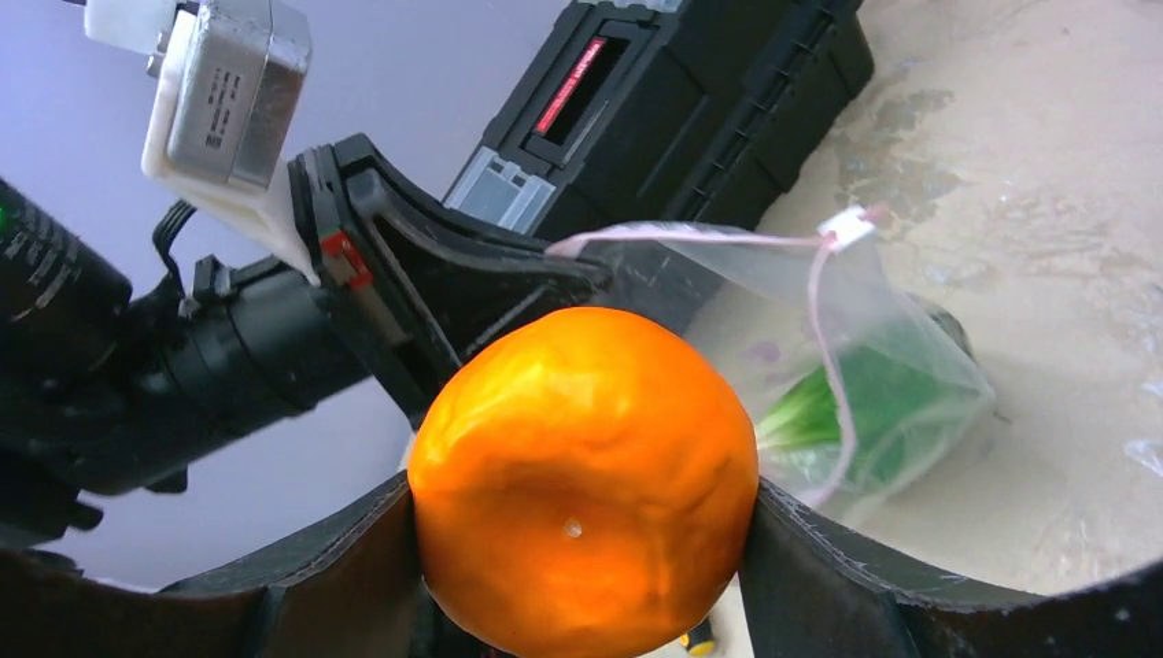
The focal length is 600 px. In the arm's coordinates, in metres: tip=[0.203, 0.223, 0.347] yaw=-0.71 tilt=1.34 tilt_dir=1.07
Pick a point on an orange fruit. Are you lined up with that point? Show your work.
Orange fruit: at (583, 465)
Where the gripper would land if lowered vertically: (582, 483)
Error right in the image ≈ 0.028 m
Error up in the image ≈ -0.009 m, ignoring height (the point only appears above the landing spot because of the viewpoint)
Image right, in the arm's axes = (cos(yaw), sin(yaw)) = (cos(-0.71), sin(-0.71)) = (0.758, -0.652)
Image up, in the arm's axes = (-sin(yaw), cos(yaw)) = (0.652, 0.758)
Move = error right × image right + error up × image up = 0.028 × (0.758, -0.652) + (-0.009) × (0.652, 0.758) = (0.015, -0.025) m
New position = tip + move = (0.203, 0.223) + (0.015, -0.025) = (0.218, 0.198) m
Distance to move = √(0.015² + (-0.025)²) = 0.029 m
Lined up (within 0.02 m)? 0.029 ≥ 0.02, so no
